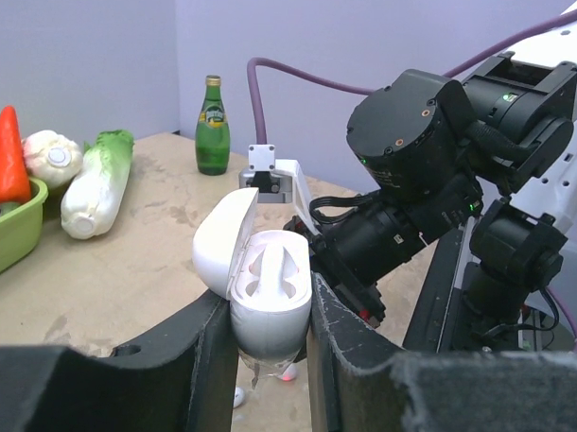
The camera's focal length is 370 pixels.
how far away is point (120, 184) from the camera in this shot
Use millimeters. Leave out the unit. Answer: 581
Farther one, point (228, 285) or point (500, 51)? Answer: point (500, 51)
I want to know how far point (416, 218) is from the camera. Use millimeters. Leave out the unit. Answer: 257
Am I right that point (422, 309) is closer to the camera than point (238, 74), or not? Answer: yes
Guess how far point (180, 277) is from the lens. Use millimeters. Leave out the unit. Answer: 475
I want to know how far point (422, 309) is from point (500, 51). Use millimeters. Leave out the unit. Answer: 313
